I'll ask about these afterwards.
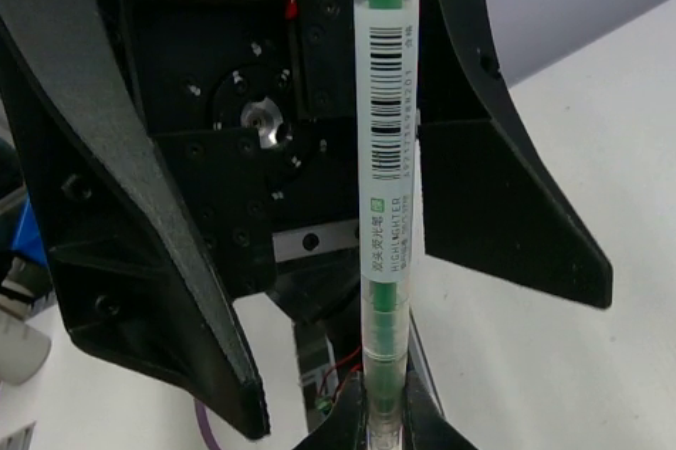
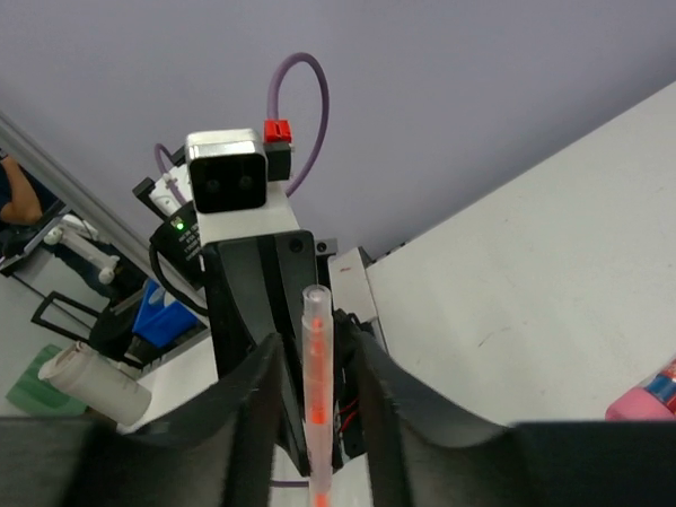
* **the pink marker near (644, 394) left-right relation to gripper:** Right.
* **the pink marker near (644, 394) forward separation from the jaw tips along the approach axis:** 0.07 m.
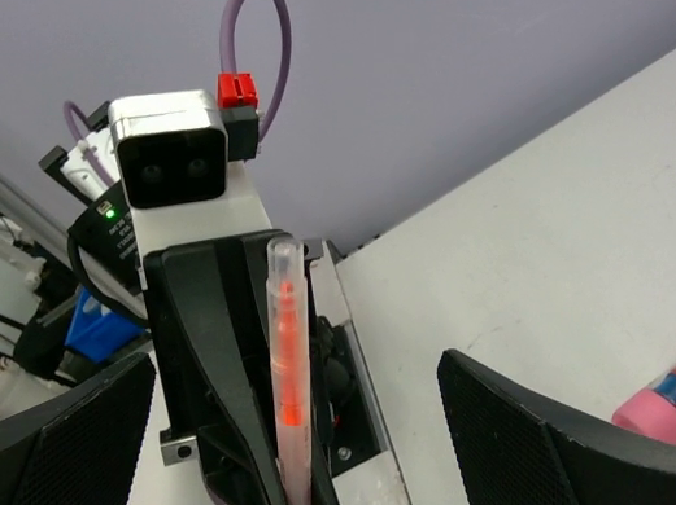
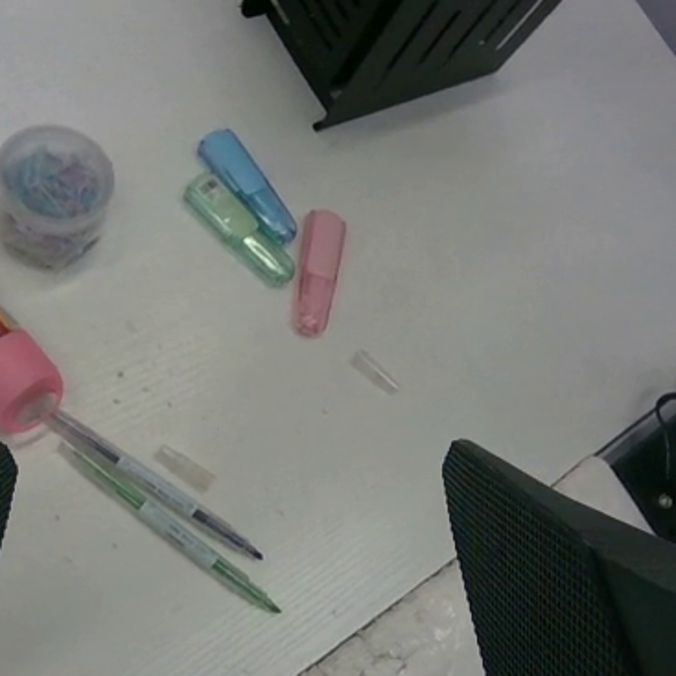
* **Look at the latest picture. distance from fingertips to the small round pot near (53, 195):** 0.26 m.
